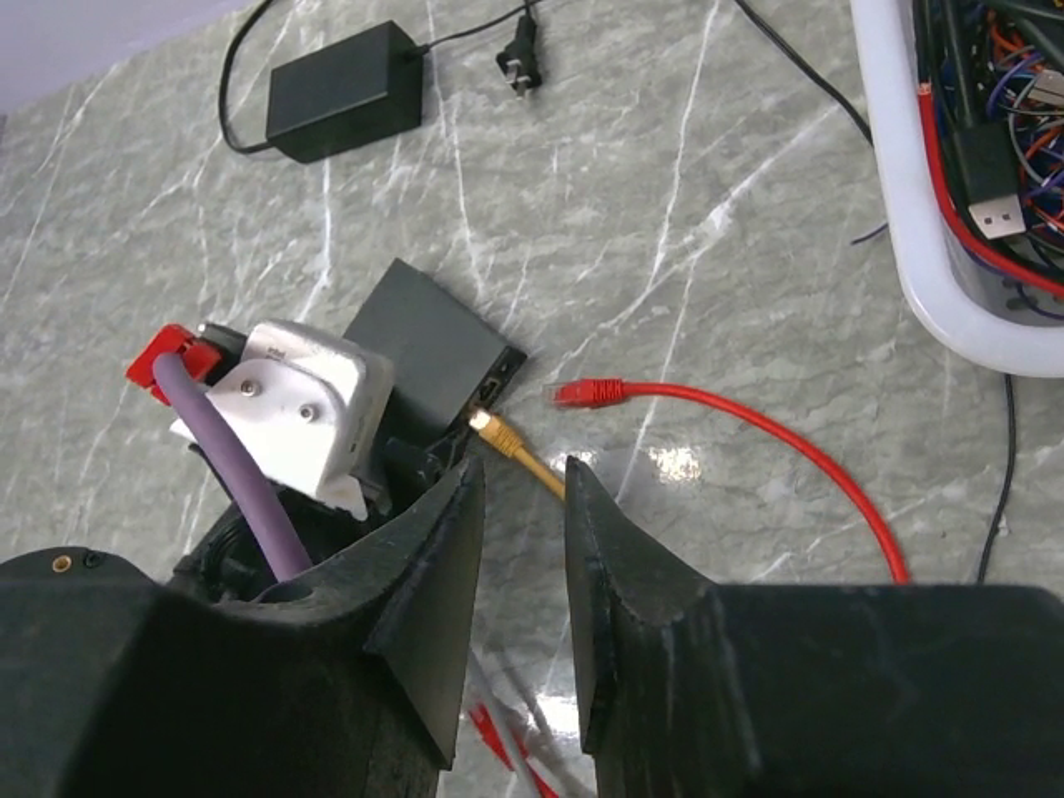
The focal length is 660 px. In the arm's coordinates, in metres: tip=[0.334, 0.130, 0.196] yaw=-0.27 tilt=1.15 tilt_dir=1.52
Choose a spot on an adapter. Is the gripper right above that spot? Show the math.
Adapter: pixel (349, 95)
Where the gripper would land: (708, 514)
Gap right in the image ~ -0.203 m
Gap up in the image ~ 0.264 m
Image right, in the arm's axes = (cos(yaw), sin(yaw)) = (cos(-0.27), sin(-0.27)) = (0.964, -0.267)
Image up, in the arm's axes = (-sin(yaw), cos(yaw)) = (0.267, 0.964)
Move = gap right * image right + gap up * image up = -0.203 * (0.964, -0.267) + 0.264 * (0.267, 0.964) = (-0.125, 0.309) m
Target = tip + move = (0.334, 0.130) + (-0.125, 0.309) = (0.209, 0.439) m
Length of the move = sqrt((-0.125)**2 + 0.309**2) = 0.333 m
Lined up (within 0.02 m)? 0.333 >= 0.02, so no
